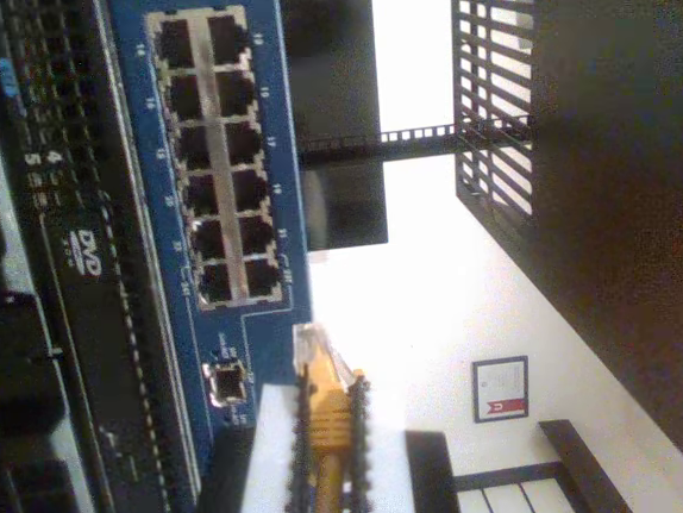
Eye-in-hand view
Is point (x=662, y=64) more in the foreground than point (x=615, y=482)?

yes

Estimate the distance from the camera to point (x=108, y=411). (in meters) Roughly is fine. Number only.

0.22

What's the camera's distance to point (x=44, y=221)? (in meters) Roughly is fine. Number only.

0.19

Point (x=457, y=267) is how far from the camera? (in meters) Roughly is fine. Number only.

2.93

I need to know which of point (x=270, y=41) and point (x=450, y=338) is farther from the camera.

point (x=450, y=338)

